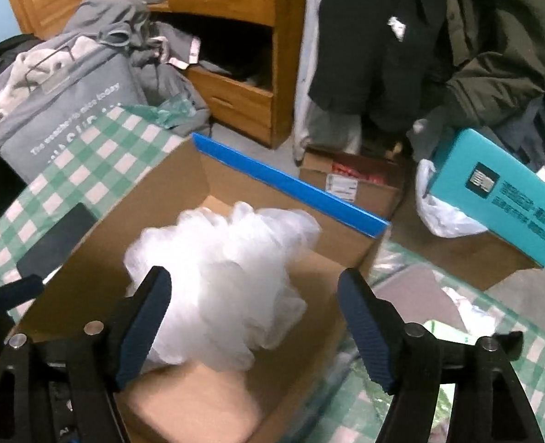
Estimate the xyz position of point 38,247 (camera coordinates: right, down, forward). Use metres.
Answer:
(-0.353, 0.049, 0.323)

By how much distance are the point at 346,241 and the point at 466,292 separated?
185mm

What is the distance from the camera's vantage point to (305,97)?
0.600 metres

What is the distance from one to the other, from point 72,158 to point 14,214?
0.153 meters

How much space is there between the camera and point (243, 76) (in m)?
0.889

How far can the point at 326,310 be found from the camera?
296 millimetres

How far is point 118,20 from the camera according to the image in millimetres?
550

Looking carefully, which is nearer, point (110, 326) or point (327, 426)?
point (110, 326)

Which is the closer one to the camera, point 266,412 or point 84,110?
point 266,412

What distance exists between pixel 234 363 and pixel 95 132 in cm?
47.1

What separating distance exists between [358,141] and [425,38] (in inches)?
17.14

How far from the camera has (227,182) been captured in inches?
12.76

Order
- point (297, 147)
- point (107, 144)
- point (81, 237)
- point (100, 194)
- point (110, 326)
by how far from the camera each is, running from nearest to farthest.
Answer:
point (110, 326) → point (81, 237) → point (100, 194) → point (107, 144) → point (297, 147)

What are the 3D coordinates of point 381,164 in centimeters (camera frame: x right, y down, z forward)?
(29.4, -14.8, 71.0)

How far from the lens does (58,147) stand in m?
0.423

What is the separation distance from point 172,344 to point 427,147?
0.547 m

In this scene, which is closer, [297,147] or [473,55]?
[473,55]

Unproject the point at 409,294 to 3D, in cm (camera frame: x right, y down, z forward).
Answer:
(14.1, 7.6, 26.0)

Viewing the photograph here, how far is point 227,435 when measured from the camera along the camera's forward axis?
22.5 centimetres

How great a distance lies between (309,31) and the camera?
487 mm

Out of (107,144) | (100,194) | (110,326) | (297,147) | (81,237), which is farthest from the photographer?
(297,147)

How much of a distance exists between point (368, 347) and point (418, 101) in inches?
19.09

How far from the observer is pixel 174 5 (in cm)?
60.9
